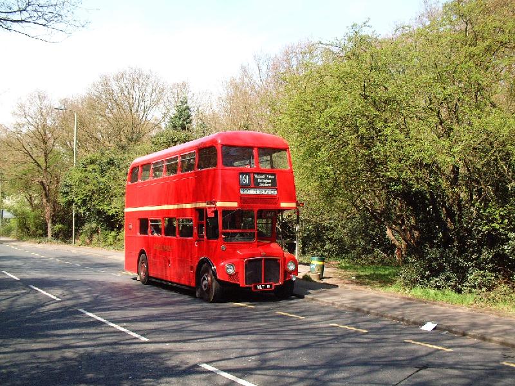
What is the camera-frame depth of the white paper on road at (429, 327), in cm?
1003.9
